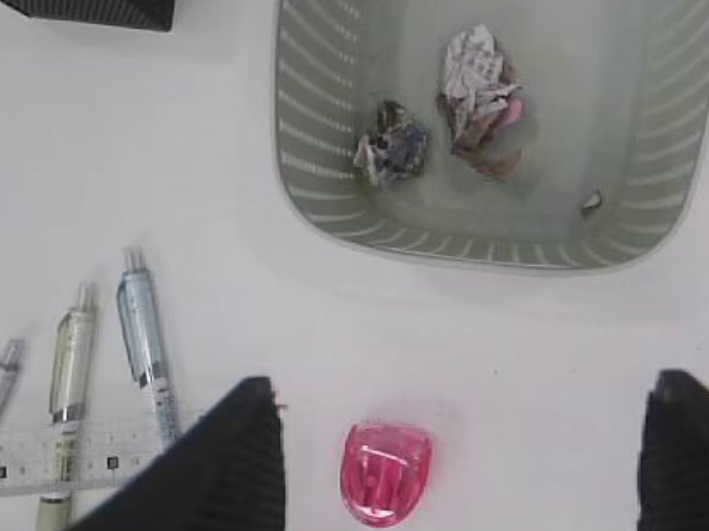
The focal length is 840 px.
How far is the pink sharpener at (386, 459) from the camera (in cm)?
33.9
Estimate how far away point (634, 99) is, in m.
0.377
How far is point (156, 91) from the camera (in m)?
0.395
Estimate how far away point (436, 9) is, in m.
0.389
